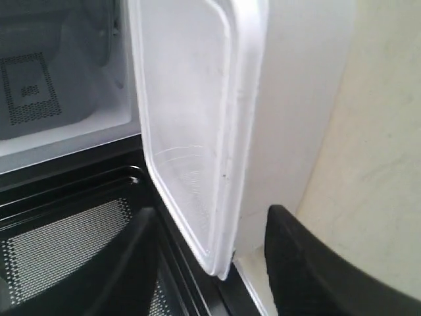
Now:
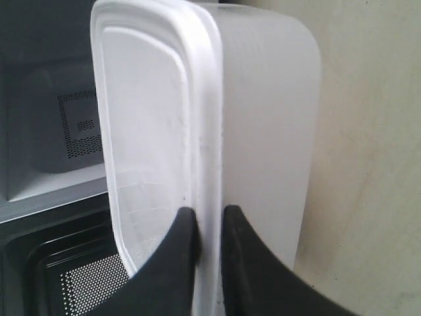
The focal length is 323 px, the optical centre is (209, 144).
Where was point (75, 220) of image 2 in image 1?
[16, 188]
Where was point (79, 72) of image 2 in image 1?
[22, 33]
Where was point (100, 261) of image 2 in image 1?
[44, 228]
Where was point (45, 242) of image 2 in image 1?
out of view
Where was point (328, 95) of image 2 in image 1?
hidden
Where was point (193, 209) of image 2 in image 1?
moved
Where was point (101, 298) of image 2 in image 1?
[45, 263]
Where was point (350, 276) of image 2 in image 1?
hidden
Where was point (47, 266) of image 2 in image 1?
out of view
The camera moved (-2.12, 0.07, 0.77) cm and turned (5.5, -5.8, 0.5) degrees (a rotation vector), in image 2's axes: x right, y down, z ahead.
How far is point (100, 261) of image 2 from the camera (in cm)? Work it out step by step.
Match in image 1: (44, 228)
Lens distortion: small
With the camera's turn undone = (44, 228) rotated by (-5.5, 5.8, -0.5) degrees = (80, 259)
Disparity in x = 80 - 100 = -20 px
Pixels from centre = 80 - 209 = -129 px
Depth = (focal length * move right - pixels from centre * move ahead) / disparity = (323 * (-2.12) - (-129) * 0.77) / (-20) = (-684.76 - (-99.33)) / (-20) = -585.43 / (-20) = 29.3 cm
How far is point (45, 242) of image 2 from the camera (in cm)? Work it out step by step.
Match in image 1: out of view, so can't triangulate
Estimated depth: about 29.9 cm
